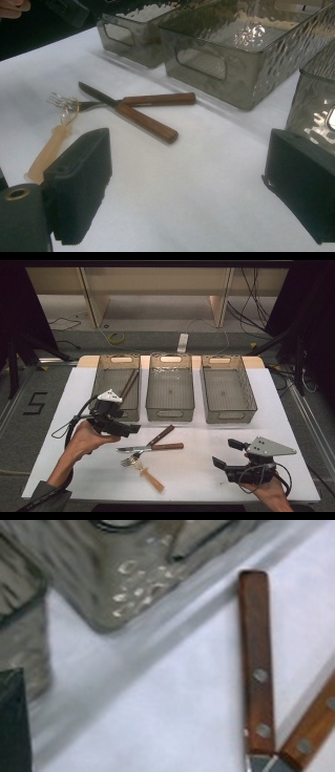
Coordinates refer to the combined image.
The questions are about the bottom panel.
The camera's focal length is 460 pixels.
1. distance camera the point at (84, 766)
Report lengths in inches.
7.7 inches
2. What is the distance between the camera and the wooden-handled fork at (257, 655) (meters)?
0.221 meters
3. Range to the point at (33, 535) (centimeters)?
20.9 centimeters
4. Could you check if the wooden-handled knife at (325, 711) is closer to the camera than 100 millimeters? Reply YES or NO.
NO
